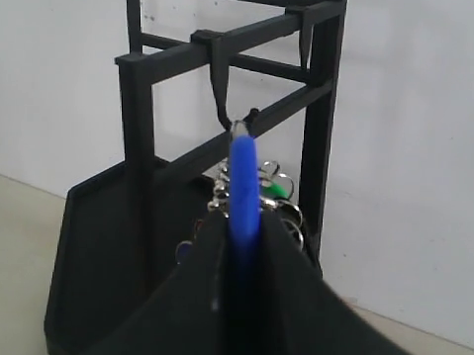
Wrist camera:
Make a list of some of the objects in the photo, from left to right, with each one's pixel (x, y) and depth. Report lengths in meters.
1. black hook: [219, 63]; 0.242 m
2. black hook: [306, 31]; 0.314 m

